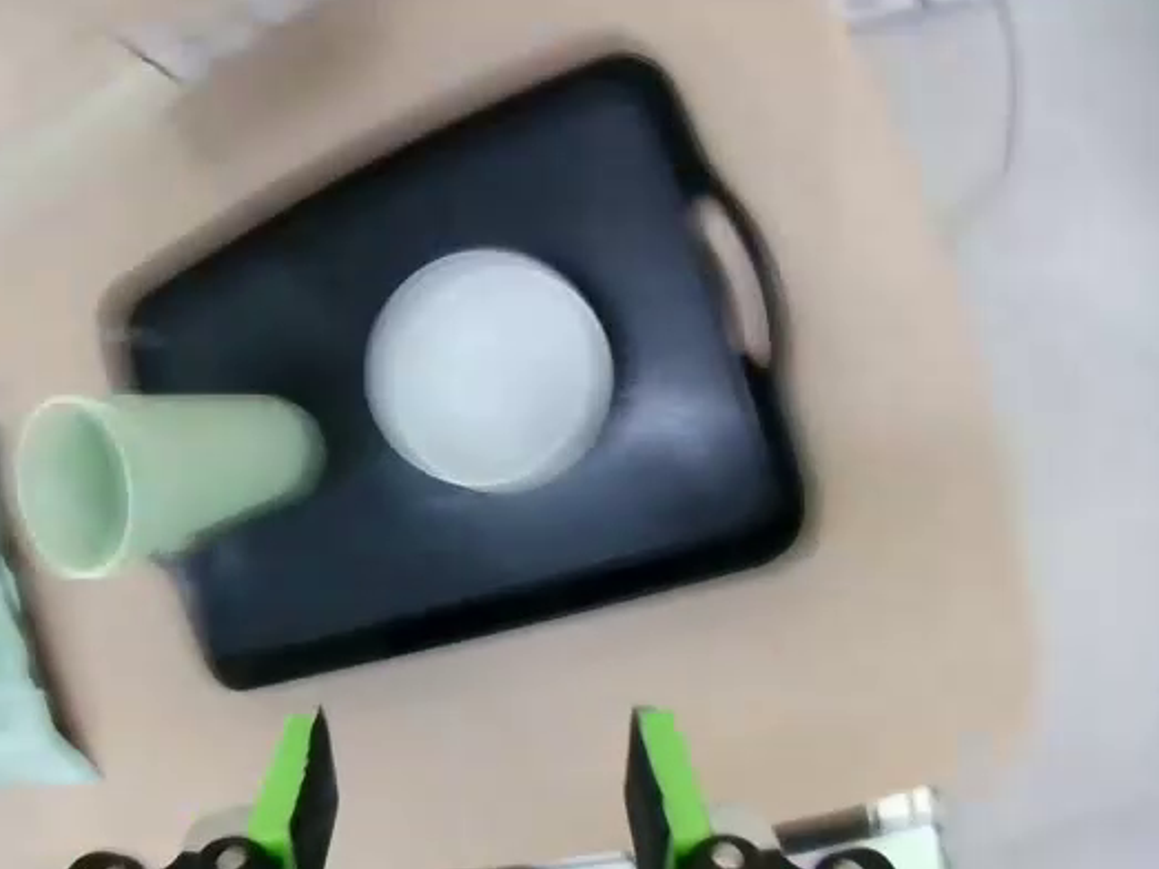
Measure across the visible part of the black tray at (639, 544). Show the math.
Real size ≈ 28.1 cm
Edge pixels: (401, 148), (523, 625)
Size in the image = √((523 − 401)² + (625 − 148)²) = 492 px
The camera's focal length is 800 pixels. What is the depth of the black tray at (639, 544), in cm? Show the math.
Depth = focal length × real size / size in the image = 800 × 28.1 / 492 = 45.7 cm
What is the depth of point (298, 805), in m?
0.116
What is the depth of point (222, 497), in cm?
40.0
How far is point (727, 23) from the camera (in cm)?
35.0
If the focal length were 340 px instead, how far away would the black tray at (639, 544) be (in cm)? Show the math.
Depth = focal length × real size / size in the image = 340 × 28.1 / 492 = 19.4 cm
